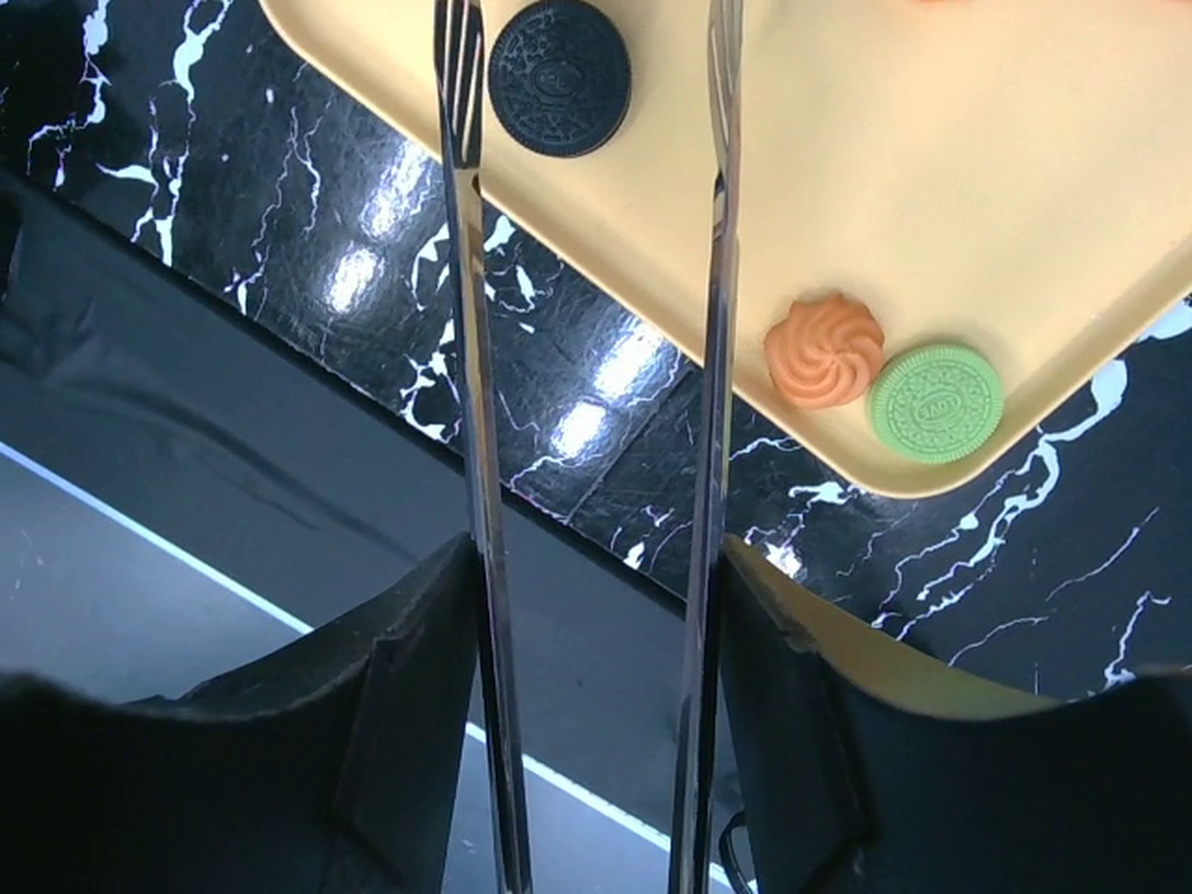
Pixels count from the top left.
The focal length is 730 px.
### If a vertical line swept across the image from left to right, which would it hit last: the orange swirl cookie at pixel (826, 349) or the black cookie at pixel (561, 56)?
The orange swirl cookie

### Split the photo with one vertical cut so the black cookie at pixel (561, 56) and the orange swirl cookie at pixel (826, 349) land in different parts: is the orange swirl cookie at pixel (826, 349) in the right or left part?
Right

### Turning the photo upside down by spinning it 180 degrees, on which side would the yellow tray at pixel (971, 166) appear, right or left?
Left

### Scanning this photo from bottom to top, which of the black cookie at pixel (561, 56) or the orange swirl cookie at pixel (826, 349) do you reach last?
The black cookie

